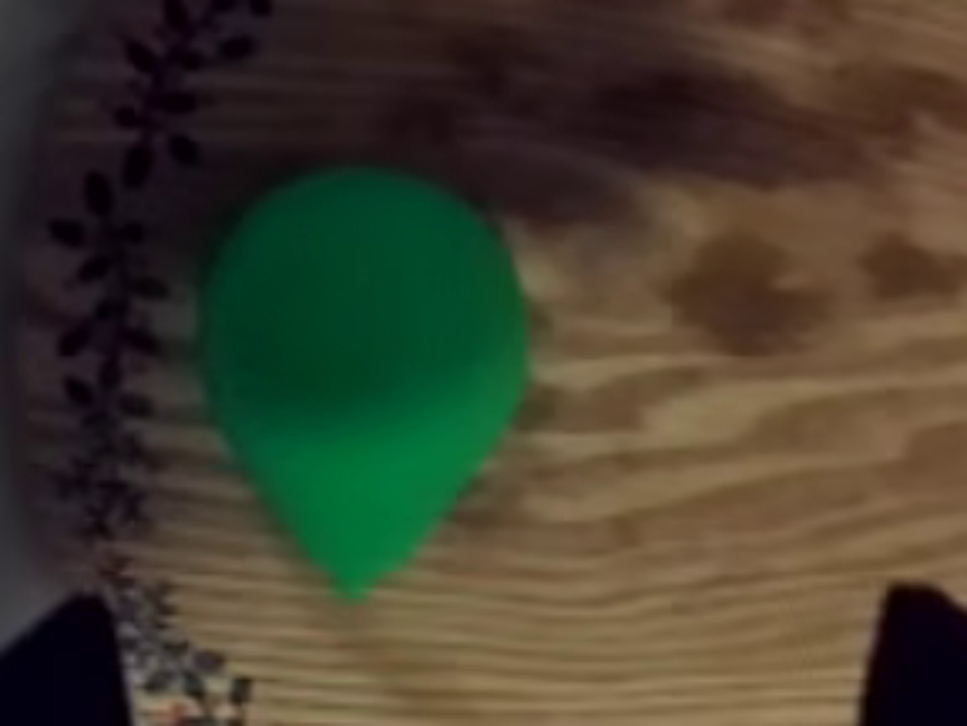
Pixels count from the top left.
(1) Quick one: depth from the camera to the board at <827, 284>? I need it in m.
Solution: 0.29m.
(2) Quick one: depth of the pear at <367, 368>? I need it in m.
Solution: 0.22m.
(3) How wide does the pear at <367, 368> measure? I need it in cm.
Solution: 6cm.
